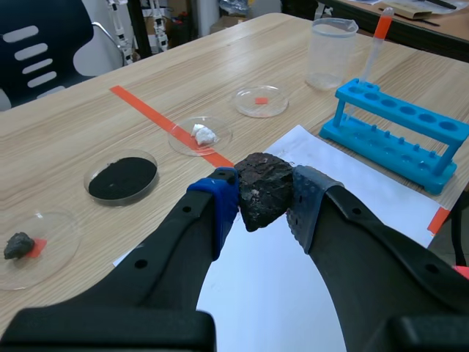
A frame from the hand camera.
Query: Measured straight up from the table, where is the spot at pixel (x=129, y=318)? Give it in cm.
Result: It's 21cm up.
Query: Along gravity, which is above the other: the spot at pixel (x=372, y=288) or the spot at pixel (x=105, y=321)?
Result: It's the spot at pixel (x=105, y=321).
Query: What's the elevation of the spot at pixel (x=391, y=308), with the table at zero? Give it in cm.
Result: Its height is 18cm.
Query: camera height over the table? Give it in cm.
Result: It's 26cm up.
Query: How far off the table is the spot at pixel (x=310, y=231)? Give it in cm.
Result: It's 16cm up.
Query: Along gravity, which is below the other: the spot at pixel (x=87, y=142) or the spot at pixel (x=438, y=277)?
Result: It's the spot at pixel (x=87, y=142).
